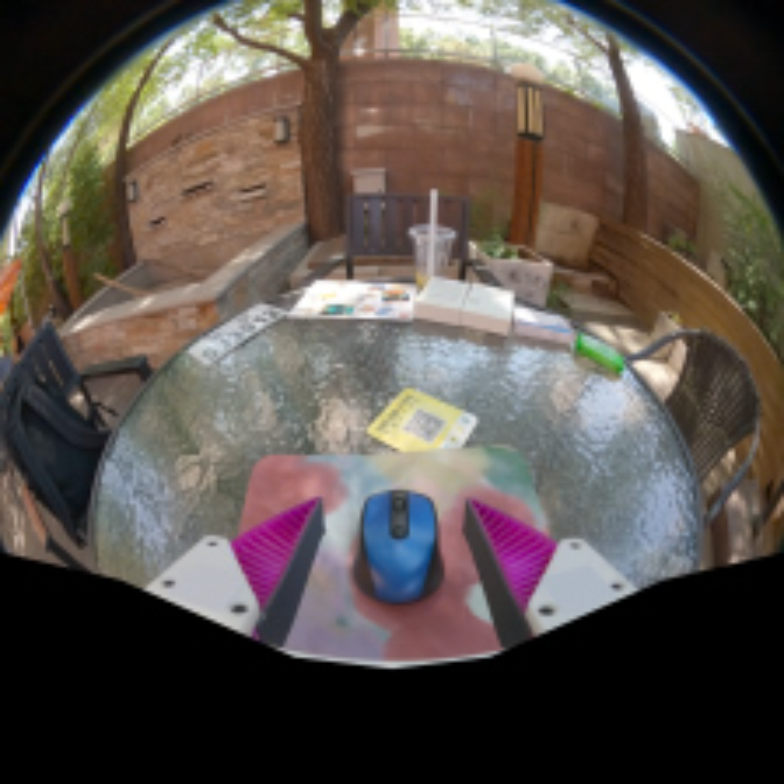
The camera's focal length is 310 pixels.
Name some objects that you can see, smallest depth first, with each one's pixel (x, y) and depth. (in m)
- colorful mouse pad: [330, 621]; 0.163 m
- blue computer mouse: [397, 561]; 0.169 m
- yellow card: [414, 421]; 0.310 m
- green object: [589, 348]; 0.388 m
- white box: [530, 323]; 0.435 m
- white box: [488, 309]; 0.448 m
- white box: [442, 299]; 0.469 m
- clear plastic cup: [421, 236]; 0.496 m
- colorful paper sheet: [327, 299]; 0.525 m
- white planter: [533, 281]; 1.546 m

